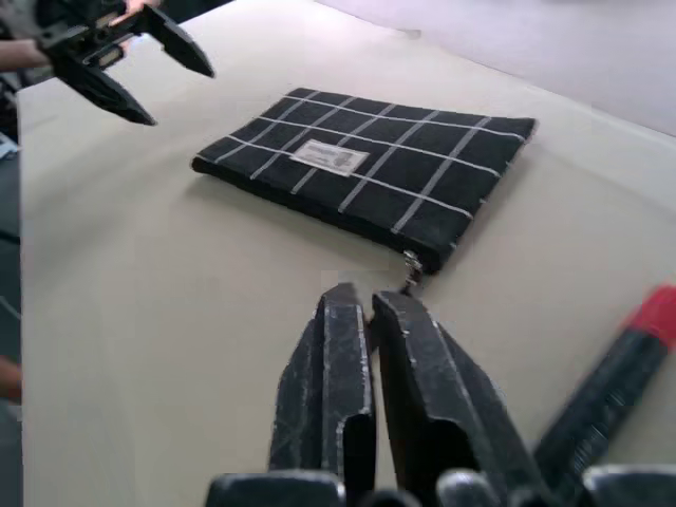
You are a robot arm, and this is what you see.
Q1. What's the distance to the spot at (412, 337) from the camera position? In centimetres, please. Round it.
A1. Estimated at 7 centimetres.

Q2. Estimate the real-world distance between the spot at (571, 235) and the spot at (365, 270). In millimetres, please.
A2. Straight line: 105 millimetres.

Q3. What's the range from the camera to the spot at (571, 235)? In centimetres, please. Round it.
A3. 21 centimetres from the camera.

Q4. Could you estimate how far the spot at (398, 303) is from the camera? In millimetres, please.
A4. It's about 83 millimetres away.

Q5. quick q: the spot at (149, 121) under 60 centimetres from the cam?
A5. Yes

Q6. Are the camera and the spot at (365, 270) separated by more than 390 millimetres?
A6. No

